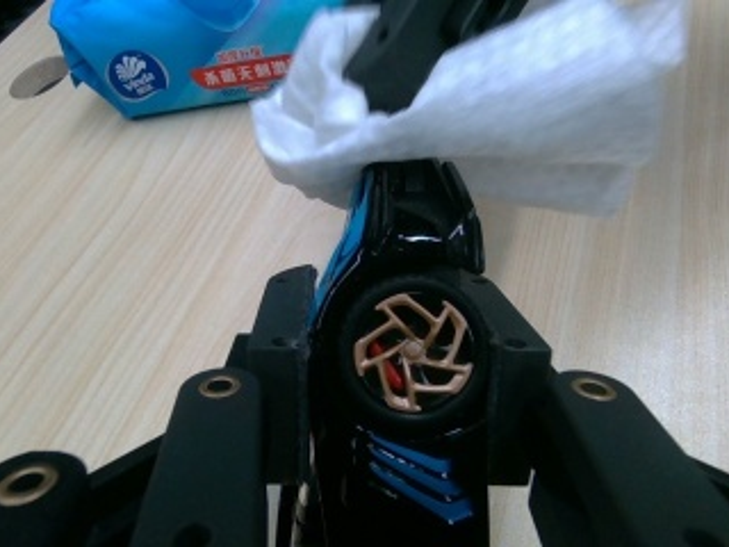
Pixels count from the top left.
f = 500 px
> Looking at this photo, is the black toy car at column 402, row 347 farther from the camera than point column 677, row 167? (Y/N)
N.
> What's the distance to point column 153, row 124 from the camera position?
29.2 centimetres.
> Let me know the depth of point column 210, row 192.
25.2 centimetres.
